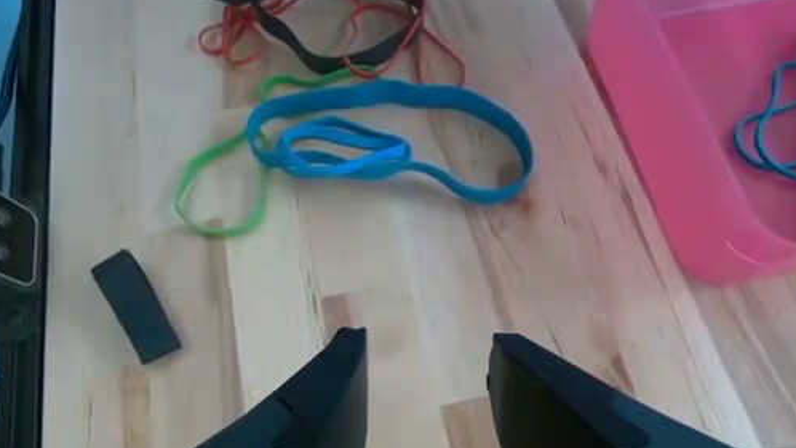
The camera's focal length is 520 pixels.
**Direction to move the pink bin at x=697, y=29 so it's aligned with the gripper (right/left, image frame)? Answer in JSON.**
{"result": "left"}

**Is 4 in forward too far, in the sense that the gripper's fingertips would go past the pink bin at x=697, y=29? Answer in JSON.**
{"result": false}

